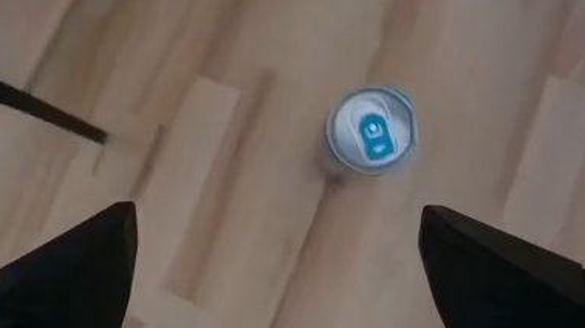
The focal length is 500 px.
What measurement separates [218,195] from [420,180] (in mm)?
163

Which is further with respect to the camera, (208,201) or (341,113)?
(208,201)

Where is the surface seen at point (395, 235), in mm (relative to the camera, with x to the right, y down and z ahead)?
(81, 57, 411)

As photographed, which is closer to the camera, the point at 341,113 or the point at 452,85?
the point at 341,113

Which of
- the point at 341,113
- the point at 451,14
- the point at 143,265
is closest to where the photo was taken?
the point at 341,113

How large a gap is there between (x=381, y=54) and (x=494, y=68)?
9.3 centimetres

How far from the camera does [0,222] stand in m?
0.40

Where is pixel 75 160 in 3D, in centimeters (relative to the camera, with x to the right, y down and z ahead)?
(-18.4, -0.3, 40.8)

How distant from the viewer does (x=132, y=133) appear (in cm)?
41.1

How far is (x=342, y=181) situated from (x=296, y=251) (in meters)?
0.07

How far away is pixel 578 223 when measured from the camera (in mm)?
417

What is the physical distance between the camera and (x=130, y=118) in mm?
413

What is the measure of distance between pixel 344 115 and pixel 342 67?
14.9cm

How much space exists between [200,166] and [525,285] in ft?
1.15

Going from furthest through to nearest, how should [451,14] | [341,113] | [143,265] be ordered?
[451,14] → [143,265] → [341,113]

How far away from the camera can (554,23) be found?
43.3 centimetres

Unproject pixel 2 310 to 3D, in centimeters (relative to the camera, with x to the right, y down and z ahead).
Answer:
(-3.5, 1.8, 5.8)

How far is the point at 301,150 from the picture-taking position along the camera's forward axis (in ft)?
1.36

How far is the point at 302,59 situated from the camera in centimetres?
42.2

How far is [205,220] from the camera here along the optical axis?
407 millimetres

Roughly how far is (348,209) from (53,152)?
252mm

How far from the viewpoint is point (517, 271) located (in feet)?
0.26
